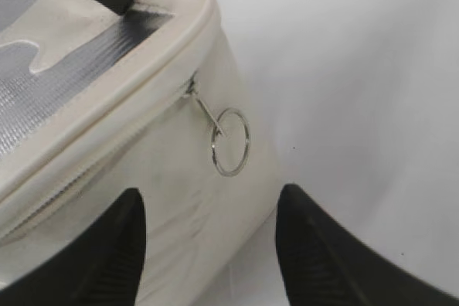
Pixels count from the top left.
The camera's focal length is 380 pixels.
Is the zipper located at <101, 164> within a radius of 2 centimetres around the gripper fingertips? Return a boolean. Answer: False
